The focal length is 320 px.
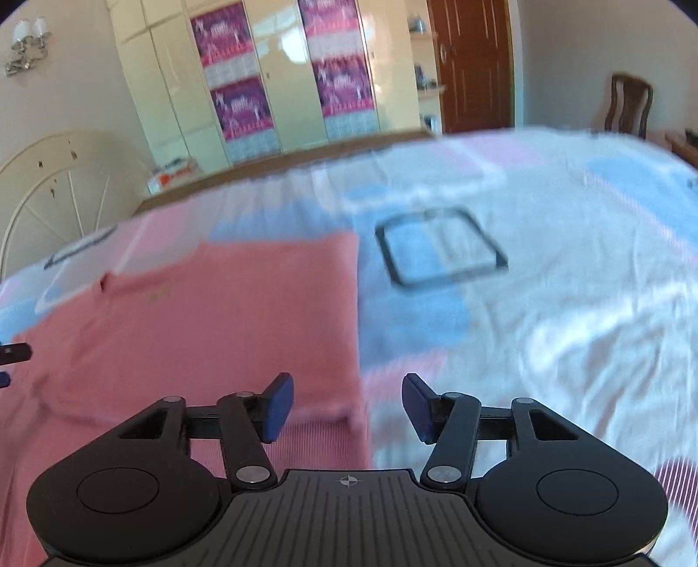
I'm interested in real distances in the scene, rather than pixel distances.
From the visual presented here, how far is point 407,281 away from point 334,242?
8.8 cm

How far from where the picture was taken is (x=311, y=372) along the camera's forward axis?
21.0 cm

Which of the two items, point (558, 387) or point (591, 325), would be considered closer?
point (558, 387)

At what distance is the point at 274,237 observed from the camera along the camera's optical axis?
1.164 feet

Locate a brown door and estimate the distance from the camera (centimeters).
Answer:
[471,65], 222.2 centimeters

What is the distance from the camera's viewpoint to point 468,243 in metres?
0.285

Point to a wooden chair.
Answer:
(628, 104)

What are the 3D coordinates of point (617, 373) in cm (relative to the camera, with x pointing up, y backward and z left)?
(-4.8, -16.2, -18.4)

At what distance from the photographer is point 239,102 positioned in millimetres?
1902

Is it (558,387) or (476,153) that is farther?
(476,153)

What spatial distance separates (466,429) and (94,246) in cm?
69.5

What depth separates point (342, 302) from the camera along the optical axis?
25.4cm

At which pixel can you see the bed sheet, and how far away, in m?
(545, 305), 0.216 m

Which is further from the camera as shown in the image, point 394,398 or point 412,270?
point 412,270

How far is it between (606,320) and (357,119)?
2382 mm

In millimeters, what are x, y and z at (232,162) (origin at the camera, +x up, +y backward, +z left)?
(1071, -2192, 887)

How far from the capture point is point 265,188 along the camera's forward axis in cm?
46.3

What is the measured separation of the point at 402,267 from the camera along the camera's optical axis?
0.278 meters

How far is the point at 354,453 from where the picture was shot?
0.170 meters

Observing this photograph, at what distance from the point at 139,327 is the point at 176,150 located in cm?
240.9
